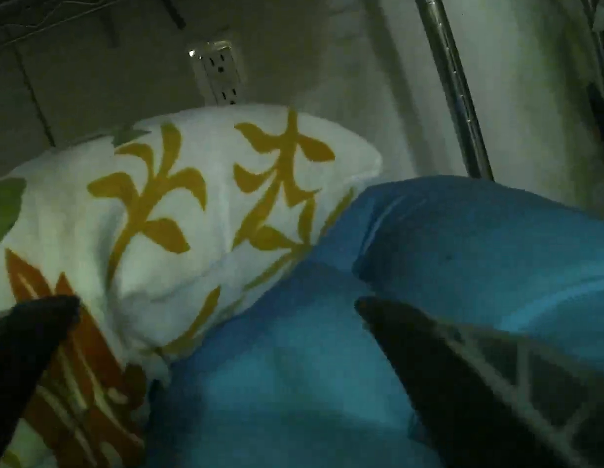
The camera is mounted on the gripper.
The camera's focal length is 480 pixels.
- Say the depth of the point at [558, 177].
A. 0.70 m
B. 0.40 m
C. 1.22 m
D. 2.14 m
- A
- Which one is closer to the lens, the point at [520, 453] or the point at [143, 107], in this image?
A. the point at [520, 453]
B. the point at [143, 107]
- A
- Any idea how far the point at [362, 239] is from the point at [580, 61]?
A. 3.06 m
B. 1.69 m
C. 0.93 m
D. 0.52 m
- D
